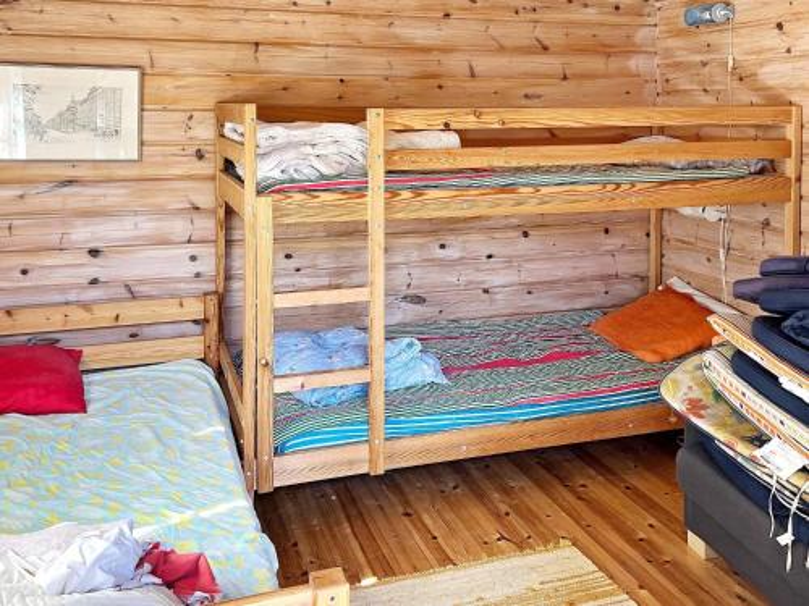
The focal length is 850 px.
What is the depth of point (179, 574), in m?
1.633
